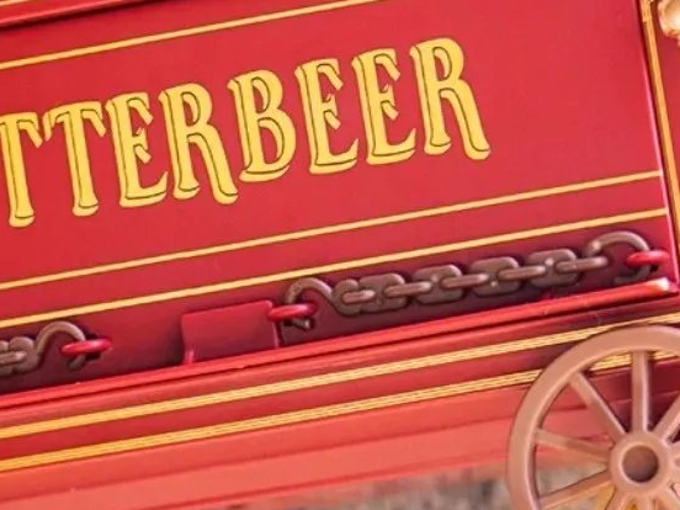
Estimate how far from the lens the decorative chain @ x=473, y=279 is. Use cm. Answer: approximately 50.5 cm
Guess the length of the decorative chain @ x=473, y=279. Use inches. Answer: approximately 2.4 in
